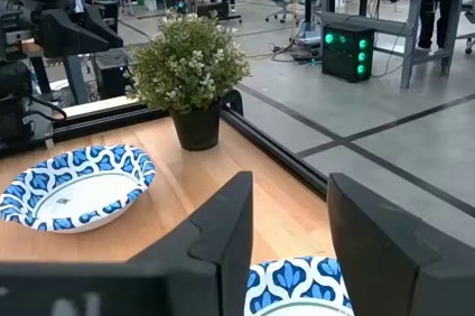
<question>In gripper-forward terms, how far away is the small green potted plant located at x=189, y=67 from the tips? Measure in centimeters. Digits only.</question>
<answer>41.4</answer>
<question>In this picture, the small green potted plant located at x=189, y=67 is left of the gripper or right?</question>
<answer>left</answer>
